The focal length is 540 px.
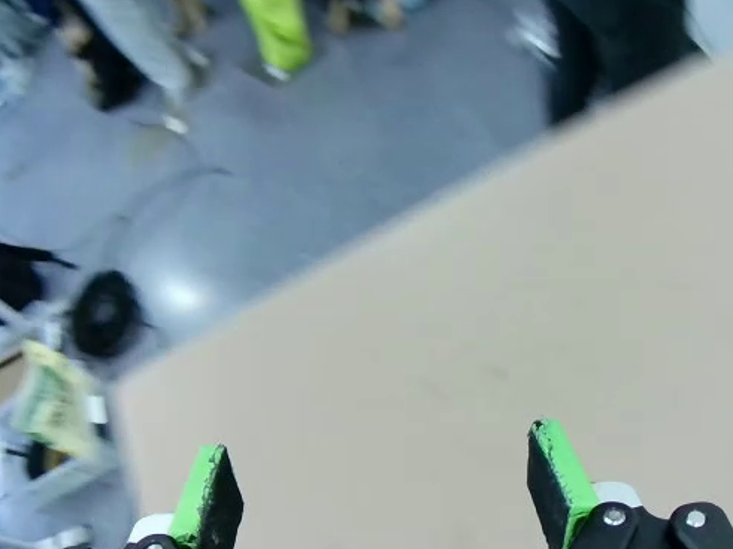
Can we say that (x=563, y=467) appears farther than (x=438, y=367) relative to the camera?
No

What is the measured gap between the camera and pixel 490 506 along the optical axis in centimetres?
38.8

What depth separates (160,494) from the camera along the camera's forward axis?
482 millimetres

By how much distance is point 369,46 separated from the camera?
7.401ft

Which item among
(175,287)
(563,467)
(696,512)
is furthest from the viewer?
(175,287)

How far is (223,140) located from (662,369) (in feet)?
6.972

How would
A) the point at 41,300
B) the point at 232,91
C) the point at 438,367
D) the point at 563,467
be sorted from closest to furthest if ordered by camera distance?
the point at 563,467, the point at 438,367, the point at 41,300, the point at 232,91

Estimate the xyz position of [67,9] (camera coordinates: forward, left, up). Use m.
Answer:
(2.203, 1.511, 1.330)

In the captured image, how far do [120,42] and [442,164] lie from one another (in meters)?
1.657

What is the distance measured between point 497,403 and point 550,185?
226 mm

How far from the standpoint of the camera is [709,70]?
20.56 inches

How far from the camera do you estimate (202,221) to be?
2.006 metres

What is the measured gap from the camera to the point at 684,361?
15.31 inches

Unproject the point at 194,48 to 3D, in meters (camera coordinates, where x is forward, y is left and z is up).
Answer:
(2.761, 0.973, 1.267)

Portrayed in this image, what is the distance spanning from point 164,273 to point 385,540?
1732 millimetres

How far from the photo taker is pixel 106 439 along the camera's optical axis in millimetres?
1613

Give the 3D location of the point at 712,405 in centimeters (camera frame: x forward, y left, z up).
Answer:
(36.4, -27.8, -10.4)

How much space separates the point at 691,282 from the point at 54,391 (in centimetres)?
166.7

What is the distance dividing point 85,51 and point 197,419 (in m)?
2.754

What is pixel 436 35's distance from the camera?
216.9cm

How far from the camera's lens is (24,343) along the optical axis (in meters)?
1.796

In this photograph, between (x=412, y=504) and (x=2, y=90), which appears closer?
(x=412, y=504)

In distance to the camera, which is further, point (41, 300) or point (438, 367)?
point (41, 300)
